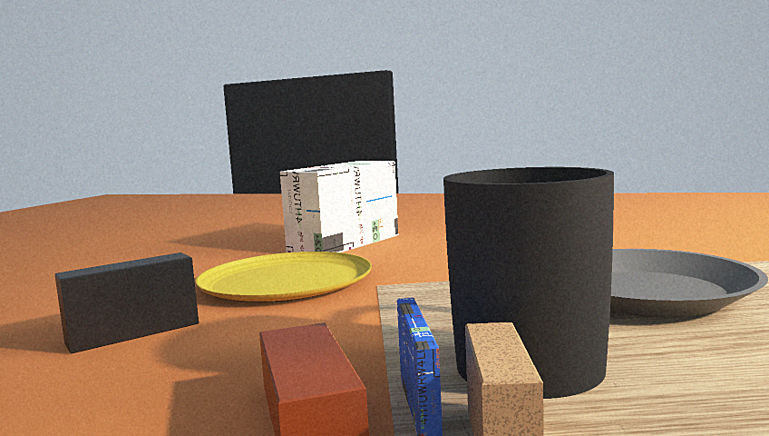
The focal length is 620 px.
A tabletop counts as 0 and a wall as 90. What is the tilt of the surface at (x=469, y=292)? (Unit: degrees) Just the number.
88
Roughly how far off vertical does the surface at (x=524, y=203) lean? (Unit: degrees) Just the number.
0
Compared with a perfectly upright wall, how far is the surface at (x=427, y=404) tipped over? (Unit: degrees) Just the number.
0
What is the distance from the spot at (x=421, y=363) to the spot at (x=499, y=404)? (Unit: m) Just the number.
0.04
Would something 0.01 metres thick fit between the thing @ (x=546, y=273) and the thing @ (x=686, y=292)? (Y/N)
Y.
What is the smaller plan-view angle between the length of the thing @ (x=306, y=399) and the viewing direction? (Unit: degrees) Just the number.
16
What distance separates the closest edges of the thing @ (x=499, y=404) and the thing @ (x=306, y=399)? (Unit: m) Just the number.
0.04
